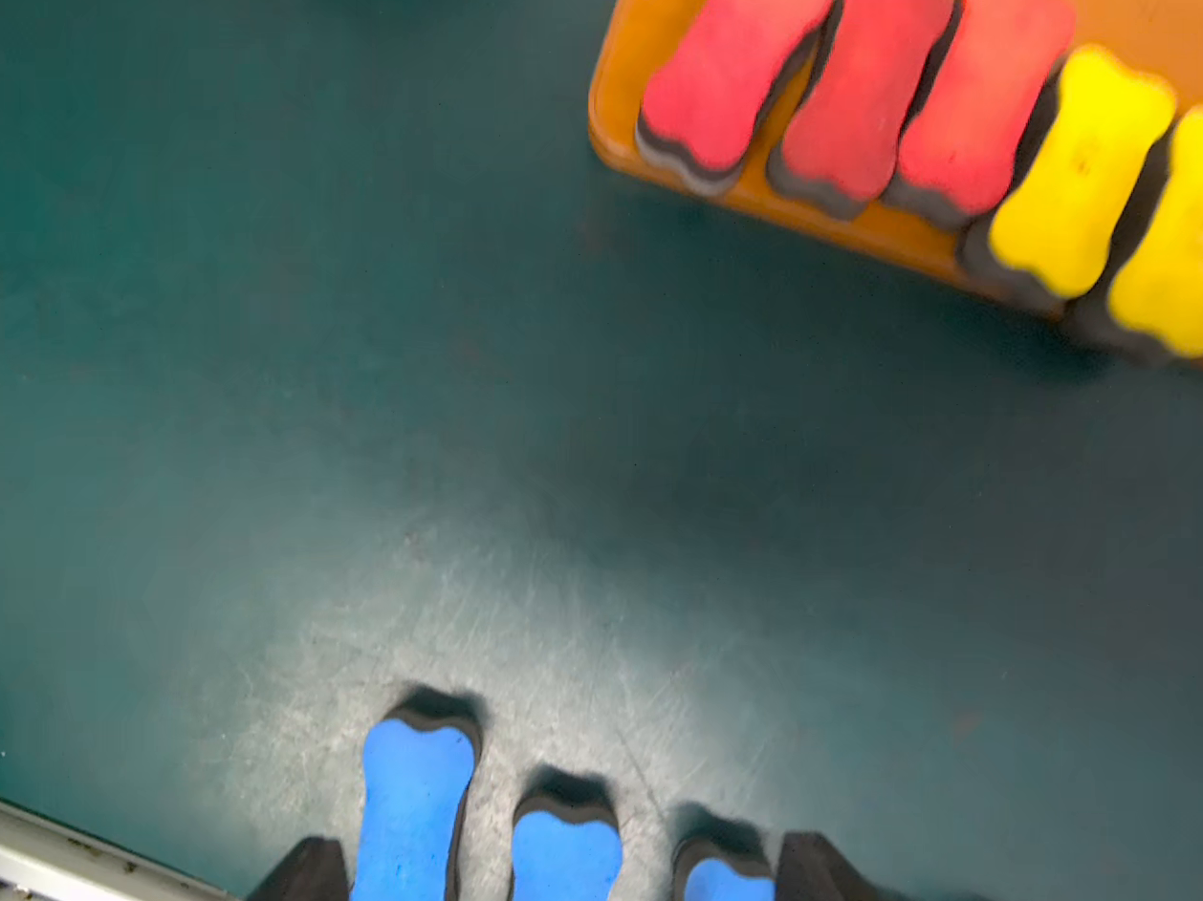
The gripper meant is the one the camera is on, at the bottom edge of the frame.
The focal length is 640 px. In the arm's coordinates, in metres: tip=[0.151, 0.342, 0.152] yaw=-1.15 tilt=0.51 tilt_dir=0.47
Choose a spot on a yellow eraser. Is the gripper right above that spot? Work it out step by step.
Yellow eraser: pixel (1114, 106)
Spot straight below the gripper: (560, 691)
Gap right in the image ≈ 0.180 m
Gap up in the image ≈ 0.184 m
Image right, in the arm's axes = (cos(yaw), sin(yaw)) = (cos(-1.15), sin(-1.15)) = (0.408, -0.913)
Image up, in the arm's axes = (-sin(yaw), cos(yaw)) = (0.913, 0.408)
Move = gap right × image right + gap up × image up = 0.180 × (0.408, -0.913) + 0.184 × (0.913, 0.408) = (0.241, -0.089) m
Target = tip + move = (0.151, 0.342) + (0.241, -0.089) = (0.392, 0.253) m
Distance to move = √(0.241² + (-0.089)²) = 0.257 m
Lined up (within 0.02 m)? 0.257 ≥ 0.02, so no
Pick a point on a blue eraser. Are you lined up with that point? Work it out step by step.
Blue eraser: pixel (420, 762)
Spot straight below the gripper: (560, 691)
Gap right in the image ≈ -0.047 m
Gap up in the image ≈ -0.019 m
Image right, in the arm's axes = (cos(yaw), sin(yaw)) = (cos(-1.15), sin(-1.15)) = (0.408, -0.913)
Image up, in the arm's axes = (-sin(yaw), cos(yaw)) = (0.913, 0.408)
Move = gap right × image right + gap up × image up = -0.047 × (0.408, -0.913) + (-0.019) × (0.913, 0.408) = (-0.037, 0.035) m
Target = tip + move = (0.151, 0.342) + (-0.037, 0.035) = (0.114, 0.377) m
Distance to move = √((-0.037)² + 0.035²) = 0.051 m
Lined up (within 0.02 m)? 0.051 ≥ 0.02, so no
